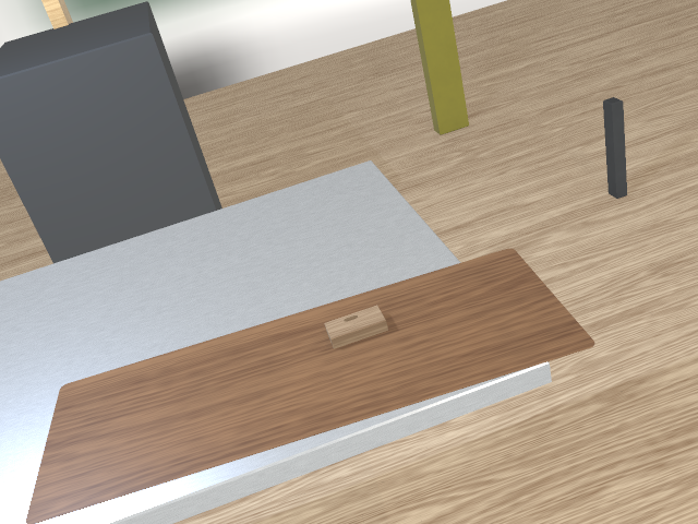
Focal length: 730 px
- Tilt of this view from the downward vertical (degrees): 61°
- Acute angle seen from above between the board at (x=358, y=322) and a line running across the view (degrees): 14°
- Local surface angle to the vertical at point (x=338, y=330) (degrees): 89°
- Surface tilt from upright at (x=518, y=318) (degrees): 90°
